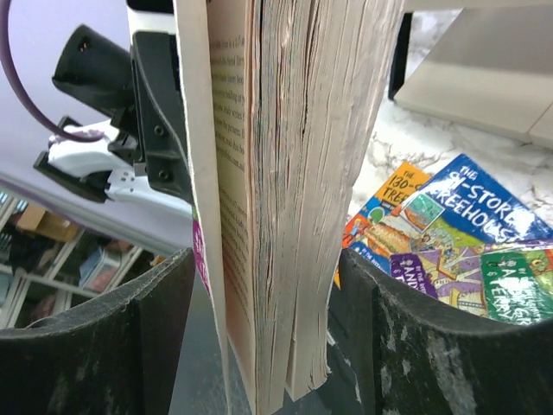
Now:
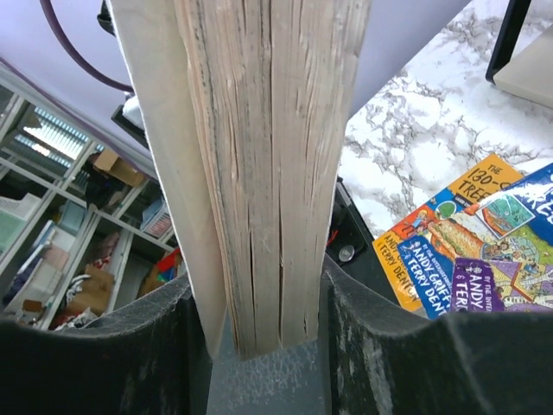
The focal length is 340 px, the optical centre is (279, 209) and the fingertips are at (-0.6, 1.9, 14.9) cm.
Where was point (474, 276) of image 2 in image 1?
[408, 268]
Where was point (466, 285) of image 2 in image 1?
[402, 277]
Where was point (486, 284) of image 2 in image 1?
[418, 273]
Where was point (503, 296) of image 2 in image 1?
[433, 281]
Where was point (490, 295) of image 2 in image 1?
[423, 281]
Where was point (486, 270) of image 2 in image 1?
[415, 261]
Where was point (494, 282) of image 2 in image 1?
[424, 270]
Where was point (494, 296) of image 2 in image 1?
[426, 281]
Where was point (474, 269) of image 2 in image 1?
[407, 262]
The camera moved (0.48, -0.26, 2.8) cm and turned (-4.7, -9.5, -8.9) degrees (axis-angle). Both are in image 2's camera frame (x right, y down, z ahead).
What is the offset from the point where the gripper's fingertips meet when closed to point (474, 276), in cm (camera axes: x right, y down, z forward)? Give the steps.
Same point in image 1: (408, 268)
Lens distortion: small
Without the rotation = (408, 268) rotated by (4.7, 9.5, 8.9) degrees = (465, 268)
Shift in x = 465 - 474 = -9 px, too small to triangulate
Depth by eye ~ 32.6 cm
Right of the camera ~ 19.0 cm
Down from the camera ~ 6.4 cm
Offset = (right, down, depth) - fingertips = (19.0, 6.4, 32.6) - (-0.6, 1.9, 14.9) = (19.6, 4.5, 17.7) cm
Between the fingers? no
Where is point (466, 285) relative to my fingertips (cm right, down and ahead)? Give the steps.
Same point in image 1: (402, 277)
Lens distortion: small
Without the rotation = (402, 277) rotated by (4.7, 9.5, 8.9) degrees = (457, 276)
Shift in x = 457 - 466 = -9 px, too small to triangulate
Depth by eye ~ 32.9 cm
Right of the camera ~ 18.3 cm
Down from the camera ~ 7.4 cm
Offset = (right, down, depth) - fingertips = (18.3, 7.4, 32.9) - (-0.6, 1.9, 14.9) = (18.9, 5.5, 18.0) cm
Between the fingers? no
